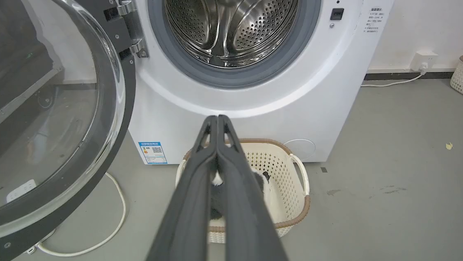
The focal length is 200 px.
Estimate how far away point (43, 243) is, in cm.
52.0
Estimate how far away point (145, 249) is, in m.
0.50
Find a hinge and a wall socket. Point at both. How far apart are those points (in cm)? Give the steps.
Hinge: pixel (128, 11), depth ≈ 37.9 cm
Wall socket: pixel (425, 56), depth ≈ 92.9 cm
Offset in the image plane ≈ 118.2 cm
Depth offset = 92.9 − 37.9 = 55.0 cm
Straight-line distance = √(offset in the image plane² + depth offset²) = √(118.2² + 55.0²) = 130.4 cm
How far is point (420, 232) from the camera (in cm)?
49.2
